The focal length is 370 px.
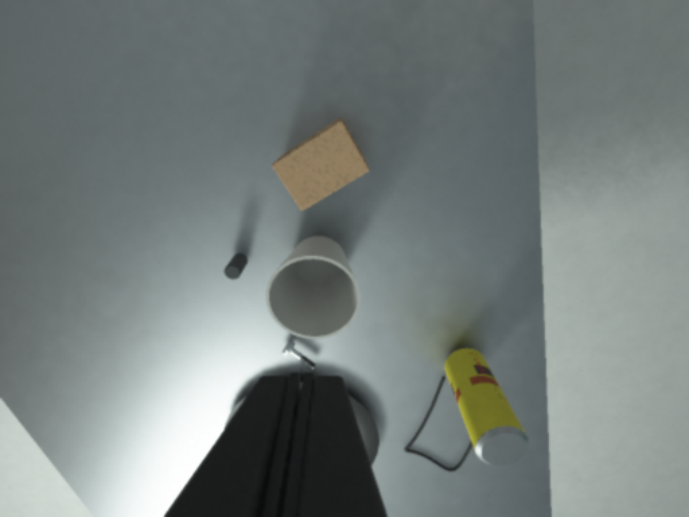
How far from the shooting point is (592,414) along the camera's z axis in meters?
1.492

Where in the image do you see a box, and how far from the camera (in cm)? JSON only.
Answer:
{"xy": [320, 164], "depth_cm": 31.6}

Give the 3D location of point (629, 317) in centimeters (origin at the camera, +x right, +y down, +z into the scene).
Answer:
(100.8, 20.7, 131.4)

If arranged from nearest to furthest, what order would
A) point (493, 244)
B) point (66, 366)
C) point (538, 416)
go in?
point (493, 244)
point (66, 366)
point (538, 416)

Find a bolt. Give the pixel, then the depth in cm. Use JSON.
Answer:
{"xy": [298, 354], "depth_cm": 47.1}

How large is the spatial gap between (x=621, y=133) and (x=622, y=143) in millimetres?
29

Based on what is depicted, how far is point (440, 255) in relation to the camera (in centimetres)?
43.2

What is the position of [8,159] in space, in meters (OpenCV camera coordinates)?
(-0.351, -0.104, 0.388)

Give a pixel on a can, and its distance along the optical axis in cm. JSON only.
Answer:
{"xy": [485, 408], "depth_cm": 38.7}

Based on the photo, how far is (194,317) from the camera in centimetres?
46.4

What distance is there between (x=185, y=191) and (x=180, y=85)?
0.105 meters

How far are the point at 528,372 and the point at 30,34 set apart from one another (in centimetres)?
66.6

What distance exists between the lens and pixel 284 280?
0.396 metres

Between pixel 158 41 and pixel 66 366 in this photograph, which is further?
pixel 66 366

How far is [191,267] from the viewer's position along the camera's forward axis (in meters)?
0.437

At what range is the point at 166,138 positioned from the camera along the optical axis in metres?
0.380

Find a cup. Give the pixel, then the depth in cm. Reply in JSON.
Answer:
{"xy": [314, 290], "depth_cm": 43.2}

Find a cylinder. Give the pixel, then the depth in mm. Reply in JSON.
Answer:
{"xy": [236, 265], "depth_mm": 399}

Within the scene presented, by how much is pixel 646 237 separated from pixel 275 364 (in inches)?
51.01

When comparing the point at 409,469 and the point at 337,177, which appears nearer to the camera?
the point at 337,177

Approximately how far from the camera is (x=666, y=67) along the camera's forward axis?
3.302 ft

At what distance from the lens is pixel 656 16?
37.80 inches
